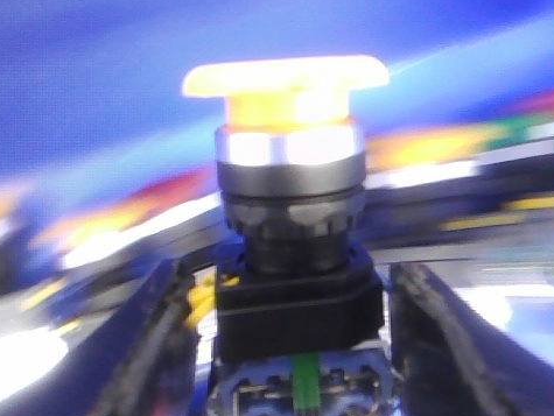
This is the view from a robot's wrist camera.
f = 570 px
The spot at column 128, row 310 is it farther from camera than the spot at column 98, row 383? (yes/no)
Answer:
yes
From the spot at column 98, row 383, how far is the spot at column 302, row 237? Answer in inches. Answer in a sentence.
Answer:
The actual distance between the spot at column 98, row 383 and the spot at column 302, row 237 is close to 1.9 inches.
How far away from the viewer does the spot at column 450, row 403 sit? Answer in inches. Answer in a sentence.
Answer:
From the viewpoint of this photo, the spot at column 450, row 403 is 2.7 inches away.
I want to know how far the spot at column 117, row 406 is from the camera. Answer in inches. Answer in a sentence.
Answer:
The camera is separated from the spot at column 117, row 406 by 2.7 inches.
